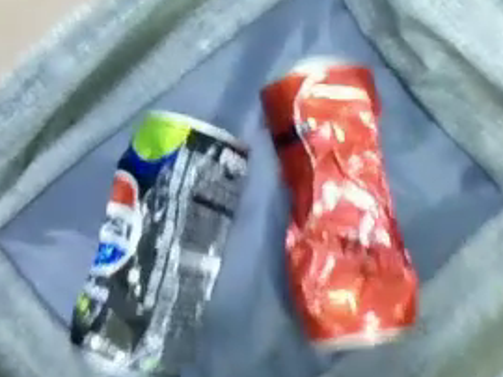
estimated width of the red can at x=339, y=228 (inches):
1.8
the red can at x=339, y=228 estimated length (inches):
4.8
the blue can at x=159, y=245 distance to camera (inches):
10.6
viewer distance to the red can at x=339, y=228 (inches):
11.4
